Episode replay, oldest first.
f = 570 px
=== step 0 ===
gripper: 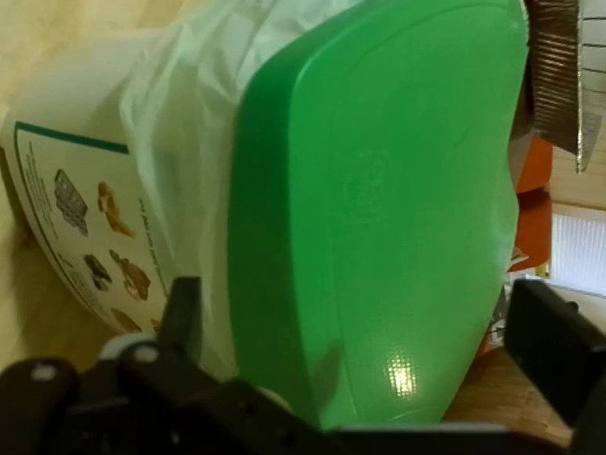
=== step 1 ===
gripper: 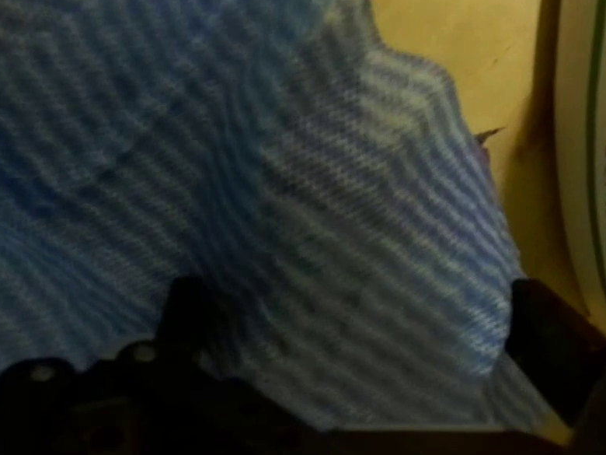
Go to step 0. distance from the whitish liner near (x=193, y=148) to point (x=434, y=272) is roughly 126 mm
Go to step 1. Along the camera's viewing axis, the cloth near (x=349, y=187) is 138 mm out.
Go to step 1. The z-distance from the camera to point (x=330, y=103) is 137 mm.
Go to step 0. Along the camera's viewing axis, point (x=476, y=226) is 287 mm out.
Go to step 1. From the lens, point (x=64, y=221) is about 140 mm away.
